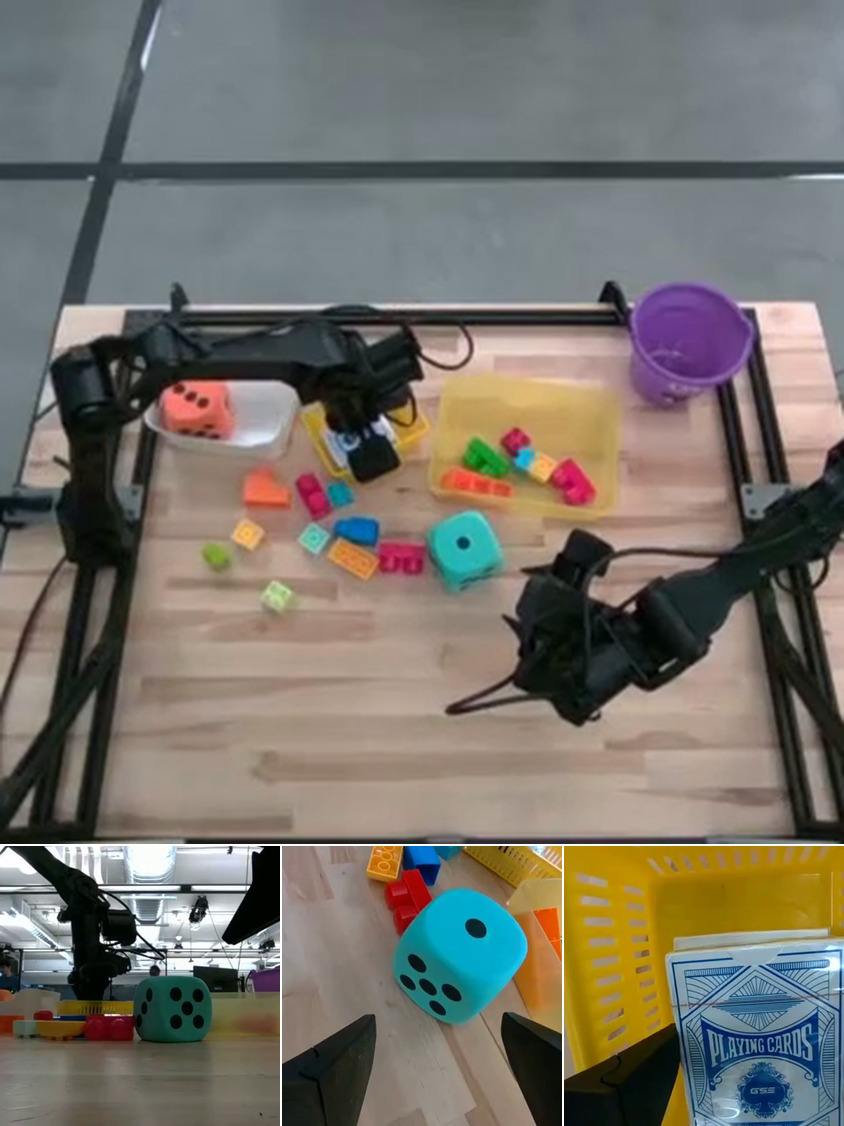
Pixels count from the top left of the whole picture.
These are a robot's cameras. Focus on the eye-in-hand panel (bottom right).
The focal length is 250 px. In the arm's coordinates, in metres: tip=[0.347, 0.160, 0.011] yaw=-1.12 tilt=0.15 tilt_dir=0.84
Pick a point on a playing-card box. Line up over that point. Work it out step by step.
Playing-card box: pixel (761, 1039)
Going straight down, the gripper lands at: (758, 1032)
Gap right in the picture ≈ 0.001 m
Gap up in the picture ≈ 0.004 m
Picture right, in the arm's axes = (cos(yaw), sin(yaw)) = (cos(-1.12), sin(-1.12)) = (0.436, -0.900)
Picture up, in the arm's axes = (-sin(yaw), cos(yaw)) = (0.900, 0.436)
Move = gap right × picture right + gap up × picture up = 0.001 × (0.436, -0.900) + 0.004 × (0.900, 0.436) = (0.004, 0.001) m
Goal = tip + move = (0.347, 0.160) + (0.004, 0.001) = (0.351, 0.161) m
Length of the move = √(0.004² + 0.001²) = 0.004 m
Lined up already (within 0.02 m)? 0.004 < 0.02, so yes
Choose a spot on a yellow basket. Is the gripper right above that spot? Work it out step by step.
Yellow basket: pixel (600, 963)
Going straight down, the gripper lands at: (758, 1032)
Gap right in the picture ≈ -0.057 m
Gap up in the picture ≈ 0.032 m
Picture right, in the arm's axes = (cos(yaw), sin(yaw)) = (cos(-1.12), sin(-1.12)) = (0.436, -0.900)
Picture up, in the arm's axes = (-sin(yaw), cos(yaw)) = (0.900, 0.436)
Move = gap right × picture right + gap up × picture up = -0.057 × (0.436, -0.900) + 0.032 × (0.900, 0.436) = (0.004, 0.065) m
Goal = tip + move = (0.347, 0.160) + (0.004, 0.065) = (0.351, 0.225) m
Length of the move = √(0.004² + 0.065²) = 0.065 m
Lined up (within 0.02 m)? 0.065 ≥ 0.02, so no
